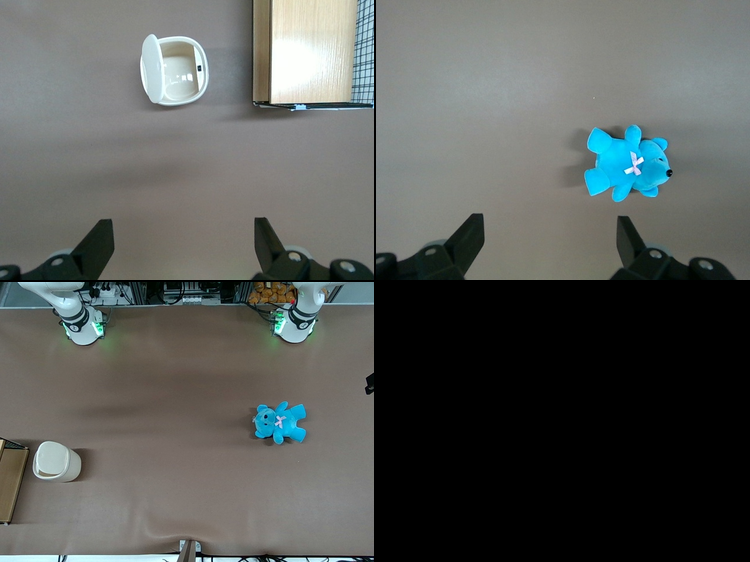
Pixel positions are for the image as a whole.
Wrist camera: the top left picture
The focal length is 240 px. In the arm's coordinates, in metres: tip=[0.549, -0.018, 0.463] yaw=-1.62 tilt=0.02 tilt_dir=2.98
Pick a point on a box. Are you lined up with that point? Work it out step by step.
Box: pixel (313, 44)
Spot straight below the gripper: (198, 128)
Offset right in the picture ≈ 0.215 m
Offset up in the picture ≈ 0.171 m
Picture right, in the arm's axes = (cos(yaw), sin(yaw)) = (cos(-1.62), sin(-1.62)) = (-0.049, -0.999)
Picture up, in the arm's axes = (-sin(yaw), cos(yaw)) = (0.999, -0.049)
Move = offset right × picture right + offset up × picture up = 0.215 × (-0.049, -0.999) + 0.171 × (0.999, -0.049) = (0.160, -0.223) m
Goal = tip + move = (0.549, -0.018) + (0.160, -0.223) = (0.709, -0.241) m
Length of the move = √(0.160² + (-0.223)²) = 0.274 m
Lined up (within 0.02 m)? 0.274 ≥ 0.02, so no
